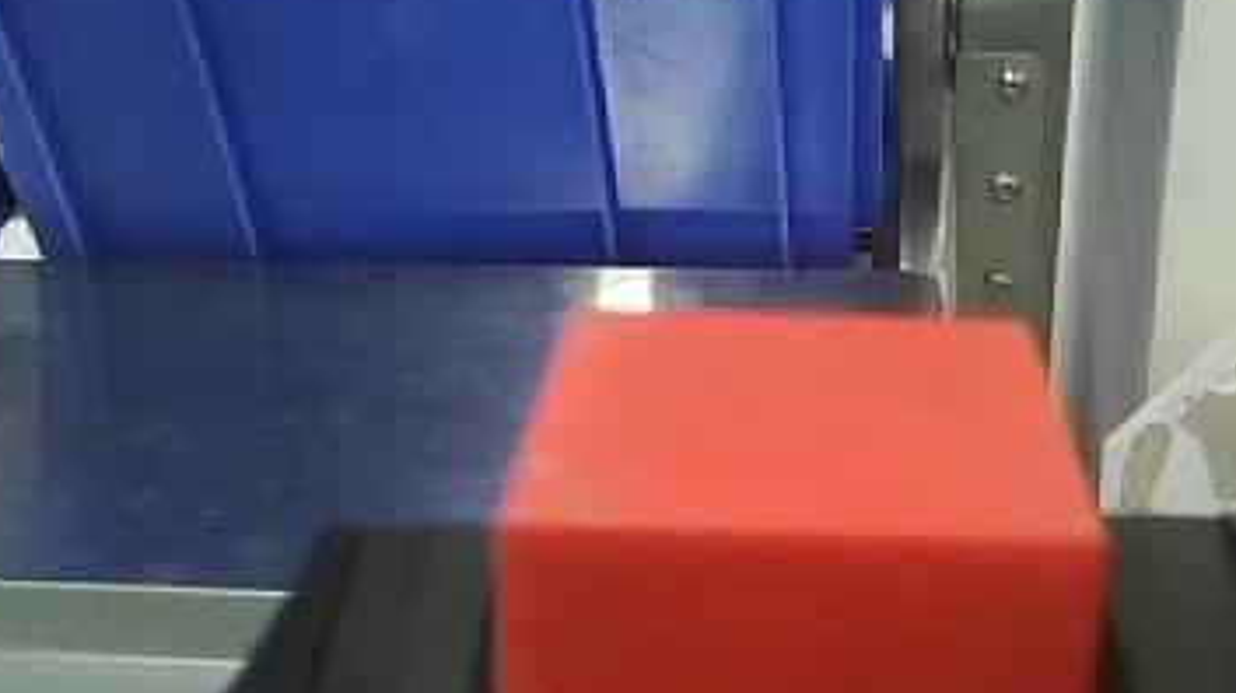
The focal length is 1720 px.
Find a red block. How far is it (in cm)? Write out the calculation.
Position in the image: (807, 551)
Edge pixels: (498, 659), (1092, 681)
Apparent size = √((1092 - 498)² + (681 - 659)²) = 594 px
True size ≈ 3.2 cm
Distance from the camera = focal length · true size / apparent size = 1720 · 3.2 / 594 = 9.3 cm
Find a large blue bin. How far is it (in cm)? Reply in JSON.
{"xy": [589, 43], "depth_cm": 57.6}
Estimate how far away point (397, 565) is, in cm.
10.7
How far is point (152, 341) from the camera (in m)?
0.59
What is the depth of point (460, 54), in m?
0.58
